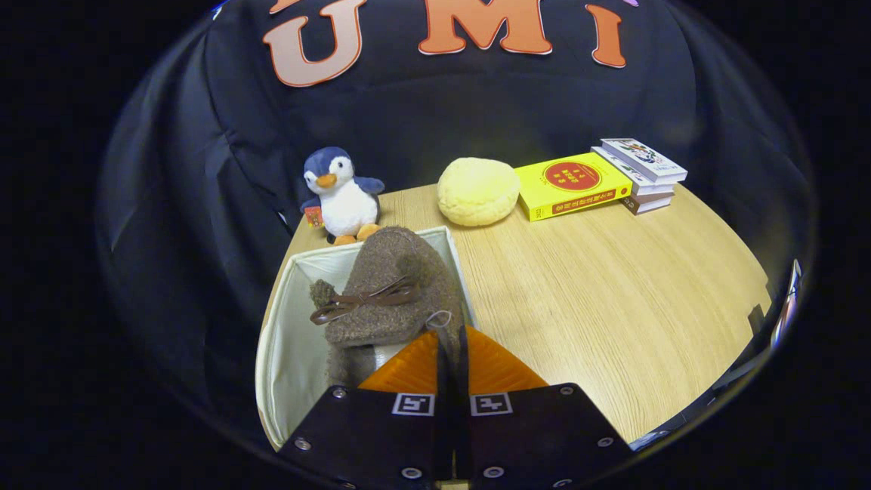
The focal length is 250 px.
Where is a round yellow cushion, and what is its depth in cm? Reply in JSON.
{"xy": [479, 185], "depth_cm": 44.3}
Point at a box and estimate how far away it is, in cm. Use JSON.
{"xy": [291, 351], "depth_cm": 17.4}
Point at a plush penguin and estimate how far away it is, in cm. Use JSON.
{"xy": [347, 201], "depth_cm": 45.4}
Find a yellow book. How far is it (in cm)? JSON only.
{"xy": [572, 183], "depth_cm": 50.7}
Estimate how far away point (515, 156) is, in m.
0.718
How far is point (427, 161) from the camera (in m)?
0.702
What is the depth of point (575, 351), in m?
0.264
